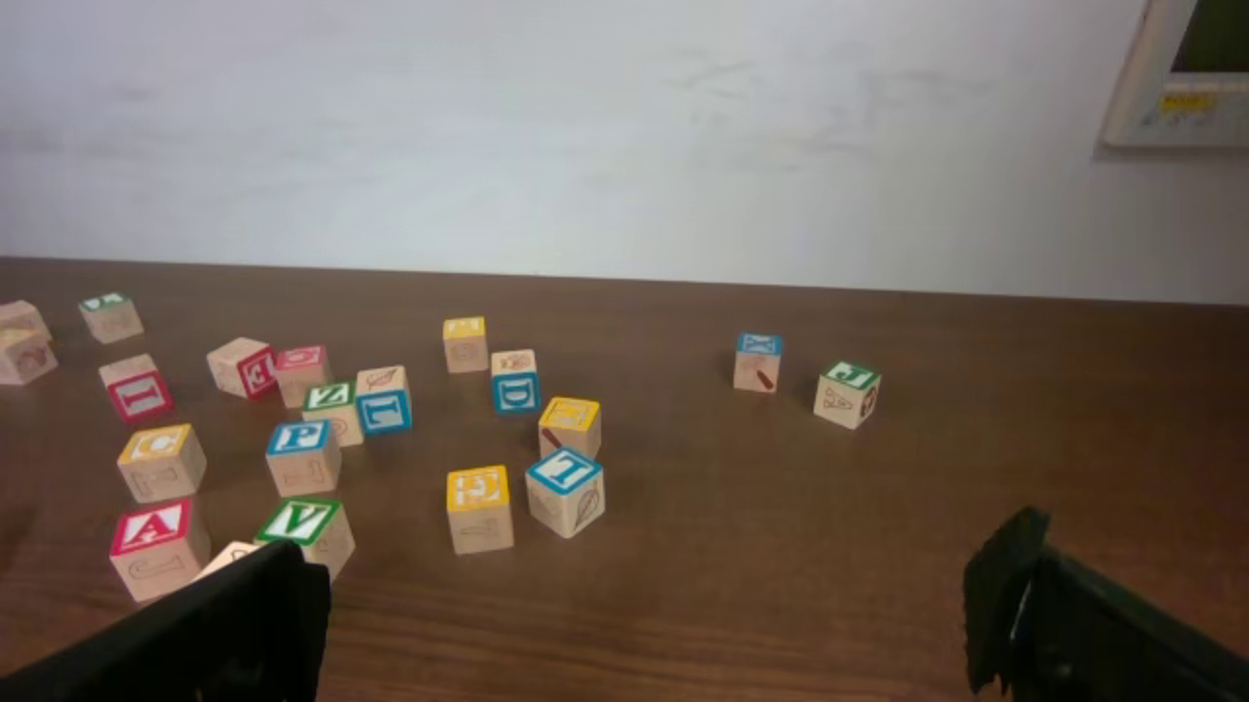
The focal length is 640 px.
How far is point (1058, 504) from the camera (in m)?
0.365
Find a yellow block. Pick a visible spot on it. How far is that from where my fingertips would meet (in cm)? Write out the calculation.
Where the fingertips would meet: at (617, 581), depth ≈ 9.5 cm
Yellow block: at (479, 484), depth ≈ 33.2 cm
Ahead = object depth - fingertip depth = 33.2 - 9.5 = 23.7 cm
Right of the fingertips ≈ -7.3 cm
Down from the fingertips ≈ 3.7 cm
Total distance = √(ahead² + right² + down²) = √(23.7² + (-7.3)² + 3.7²) = 25.1 cm
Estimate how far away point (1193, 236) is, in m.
0.577
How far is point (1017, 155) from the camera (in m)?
0.559
